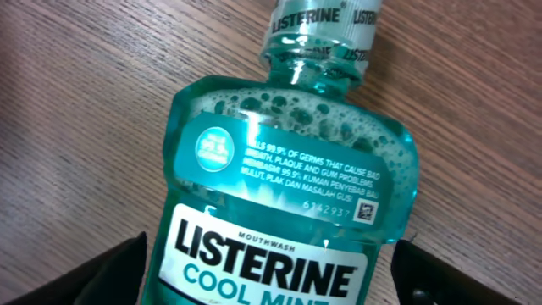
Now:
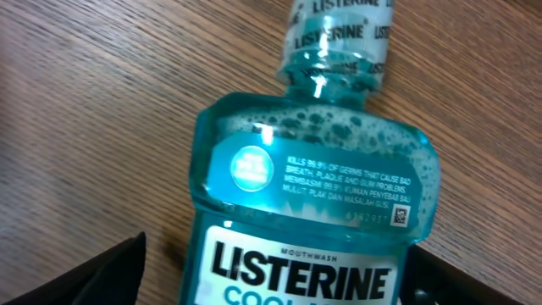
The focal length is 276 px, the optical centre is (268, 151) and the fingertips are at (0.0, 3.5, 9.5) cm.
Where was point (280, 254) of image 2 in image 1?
[237, 238]
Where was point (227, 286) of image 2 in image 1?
[187, 263]
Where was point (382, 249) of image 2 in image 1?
[345, 245]
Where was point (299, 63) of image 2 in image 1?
[275, 47]
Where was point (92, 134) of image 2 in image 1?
[88, 116]
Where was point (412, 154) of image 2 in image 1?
[380, 148]
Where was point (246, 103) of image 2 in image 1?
[219, 85]
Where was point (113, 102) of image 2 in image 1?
[107, 87]
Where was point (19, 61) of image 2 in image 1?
[29, 48]
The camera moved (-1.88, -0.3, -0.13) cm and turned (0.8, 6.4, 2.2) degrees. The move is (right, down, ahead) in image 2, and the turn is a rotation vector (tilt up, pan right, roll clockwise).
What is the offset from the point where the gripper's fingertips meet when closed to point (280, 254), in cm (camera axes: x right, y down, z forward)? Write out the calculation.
In image 1: (237, 238)
Lens distortion: small
Corrected for the turn = (237, 238) rotated by (-0.8, -6.4, -2.2) degrees = (209, 246)
Shift in x = 209 - 280 = -71 px
Pixels from centre = 209 - 268 = -59 px
Depth = (focal length * move right - pixels from centre * move ahead) / shift = (276 * (-1.88) - (-59) * (-0.13)) / (-71) = (-518.88 - 7.67) / (-71) = -526.55 / (-71) = 7.4 cm
Right of the camera = (x - centre x) * depth / focal length = (280 - 268) * 7.4 / 276 = 0.3 cm
Down from the camera = (y - centre y) * depth / focal length = (254 - 151) * 7.4 / 276 = 2.8 cm
Offset = (right, down, depth) - fingertips = (0.3, 2.8, 7.4) - (0.0, 3.5, 9.5) = (0.3, -0.7, -2.1) cm
Between the fingers? maybe
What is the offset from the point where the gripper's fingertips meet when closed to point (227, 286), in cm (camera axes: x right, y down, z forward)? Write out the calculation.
In image 1: (187, 263)
Lens distortion: small
Corrected for the turn = (187, 263) rotated by (-0.8, -6.4, -2.2) degrees = (156, 276)
Shift in x = 156 - 227 = -71 px
Pixels from centre = 156 - 268 = -112 px
Depth = (focal length * move right - pixels from centre * move ahead) / shift = (276 * (-1.88) - (-112) * (-0.13)) / (-71) = (-518.88 - 14.56) / (-71) = -533.44 / (-71) = 7.5 cm
Right of the camera = (x - centre x) * depth / focal length = (227 - 268) * 7.5 / 276 = -1.1 cm
Down from the camera = (y - centre y) * depth / focal length = (286 - 151) * 7.5 / 276 = 3.7 cm
Offset = (right, down, depth) - fingertips = (-1.1, 3.7, 7.5) - (0.0, 3.5, 9.5) = (-1.1, 0.2, -2.0) cm
Between the fingers? yes
